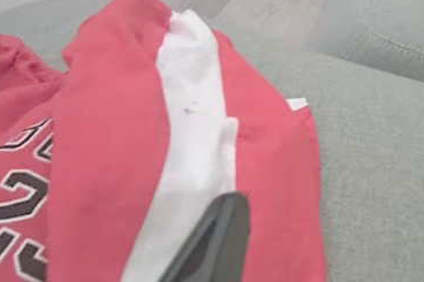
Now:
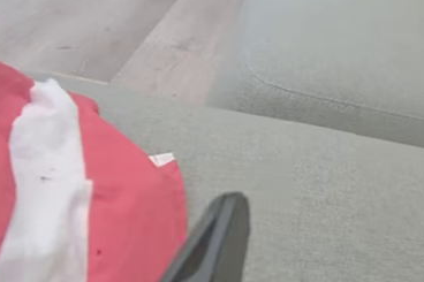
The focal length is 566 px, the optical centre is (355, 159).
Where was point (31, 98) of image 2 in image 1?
[170, 28]
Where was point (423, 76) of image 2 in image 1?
out of view
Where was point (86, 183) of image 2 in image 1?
[231, 120]
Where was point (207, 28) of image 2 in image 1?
out of view
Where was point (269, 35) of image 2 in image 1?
out of view
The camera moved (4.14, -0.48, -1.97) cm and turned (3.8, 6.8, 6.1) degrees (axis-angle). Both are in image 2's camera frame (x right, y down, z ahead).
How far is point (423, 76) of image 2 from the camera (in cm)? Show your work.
Same point in image 1: out of view, so can't triangulate
Depth by eye ≈ 73.0 cm
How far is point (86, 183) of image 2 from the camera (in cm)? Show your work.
Same point in image 1: (231, 120)
Lens distortion: small
Without the rotation = (231, 120) rotated by (-3.8, -6.8, -6.1) degrees = (157, 174)
Parallax in x = 157 − 86 = 71 px
Pixels from centre = 157 − 355 = -198 px
Depth = (focal length × move right − pixels from centre × move ahead) / parallax = (566 × 4.14 − (-198) × (-1.97)) / 71 = (2343.24 − 390.06) / 71 = 1953.18 / 71 = 27.5 cm
